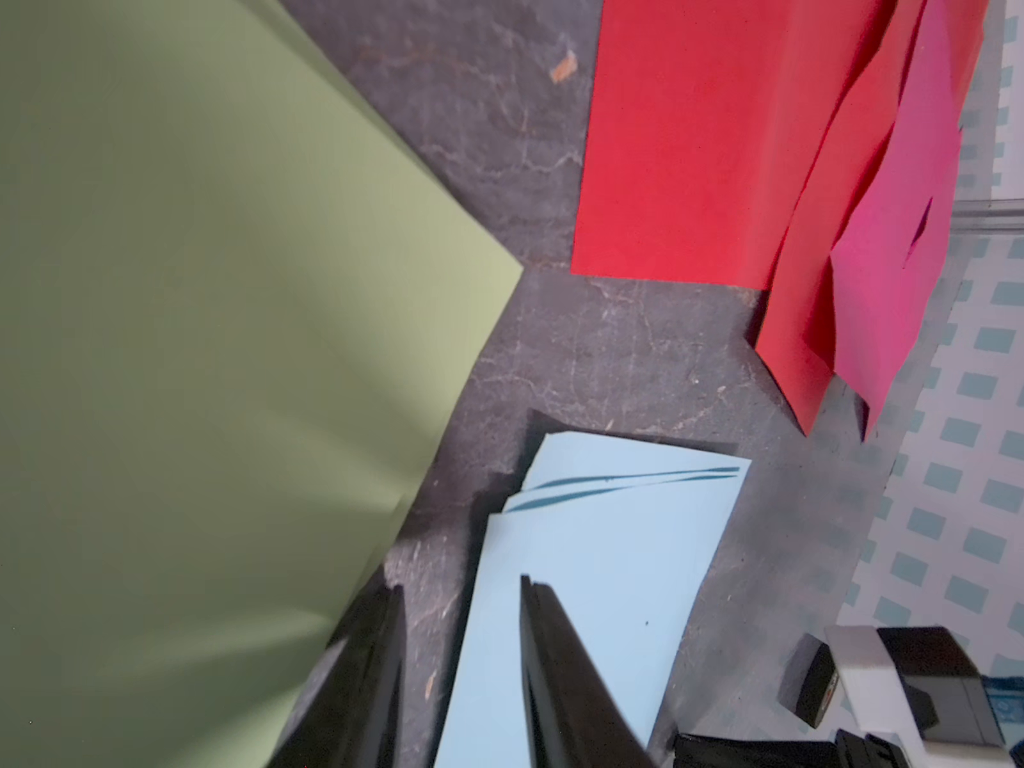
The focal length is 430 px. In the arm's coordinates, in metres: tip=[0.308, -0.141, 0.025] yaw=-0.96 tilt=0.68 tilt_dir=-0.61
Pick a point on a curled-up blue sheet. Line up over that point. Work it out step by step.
Curled-up blue sheet: at (619, 545)
Spot straight below the gripper: (428, 585)
Gap right in the picture ≈ 0.076 m
Gap up in the picture ≈ -0.020 m, ignoring height (the point only appears above the landing spot because of the viewpoint)
Picture right, in the arm's axes = (cos(yaw), sin(yaw)) = (cos(-0.96), sin(-0.96)) = (0.574, -0.819)
Picture up, in the arm's axes = (-sin(yaw), cos(yaw)) = (0.819, 0.574)
Move = gap right × picture right + gap up × picture up = 0.076 × (0.574, -0.819) + (-0.020) × (0.819, 0.574) = (0.027, -0.074) m
New position = tip + move = (0.308, -0.141) + (0.027, -0.074) = (0.335, -0.215) m
Distance to move = √(0.027² + (-0.074)²) = 0.079 m
Lined up before the move (within 0.02 m)? 0.079 ≥ 0.02, so no
